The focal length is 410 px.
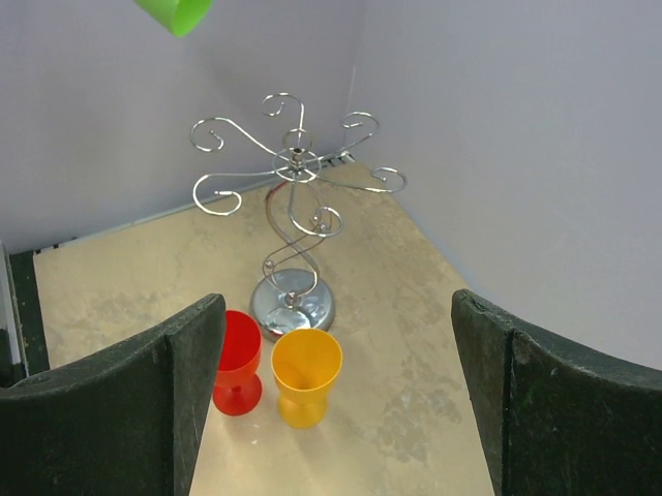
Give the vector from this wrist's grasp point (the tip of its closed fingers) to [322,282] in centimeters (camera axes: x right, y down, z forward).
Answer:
(-2.8, 3.8, 59.7)

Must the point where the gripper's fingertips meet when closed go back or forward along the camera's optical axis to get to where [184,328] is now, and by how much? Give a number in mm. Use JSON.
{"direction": "back", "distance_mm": 39}

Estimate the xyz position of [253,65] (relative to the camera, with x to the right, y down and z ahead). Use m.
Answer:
(-0.157, -0.350, 0.752)

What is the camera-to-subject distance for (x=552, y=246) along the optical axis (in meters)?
0.617

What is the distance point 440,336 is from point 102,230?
0.700 metres

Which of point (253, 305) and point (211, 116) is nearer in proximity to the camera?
point (253, 305)

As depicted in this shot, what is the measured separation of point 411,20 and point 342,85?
231 mm

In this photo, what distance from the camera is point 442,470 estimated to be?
1.895ft

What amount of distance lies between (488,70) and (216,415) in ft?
2.161

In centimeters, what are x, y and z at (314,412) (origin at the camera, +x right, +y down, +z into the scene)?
(-3.3, 23.1, 58.6)

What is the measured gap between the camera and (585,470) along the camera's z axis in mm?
71

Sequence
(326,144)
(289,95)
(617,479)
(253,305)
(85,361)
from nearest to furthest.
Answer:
(617,479) → (85,361) → (253,305) → (289,95) → (326,144)

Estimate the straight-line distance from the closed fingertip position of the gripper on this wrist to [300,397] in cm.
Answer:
37.0

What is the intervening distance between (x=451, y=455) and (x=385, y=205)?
516 millimetres

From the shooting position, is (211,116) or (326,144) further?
(326,144)

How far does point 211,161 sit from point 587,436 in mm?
877

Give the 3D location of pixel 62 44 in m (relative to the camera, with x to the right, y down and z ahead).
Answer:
(-0.393, -0.298, 0.572)

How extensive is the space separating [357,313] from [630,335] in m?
0.408

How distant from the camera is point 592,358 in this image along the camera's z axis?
3.29 inches

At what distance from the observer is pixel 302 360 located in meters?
0.547

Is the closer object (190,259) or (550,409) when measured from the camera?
(550,409)

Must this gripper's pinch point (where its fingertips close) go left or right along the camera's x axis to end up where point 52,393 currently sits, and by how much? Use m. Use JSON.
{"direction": "left", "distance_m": 0.044}

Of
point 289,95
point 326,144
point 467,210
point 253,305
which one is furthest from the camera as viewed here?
point 326,144

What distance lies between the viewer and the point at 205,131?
31.37 inches

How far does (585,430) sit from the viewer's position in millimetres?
68

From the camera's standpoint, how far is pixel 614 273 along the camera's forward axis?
549 millimetres

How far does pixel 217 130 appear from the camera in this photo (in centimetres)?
81.3
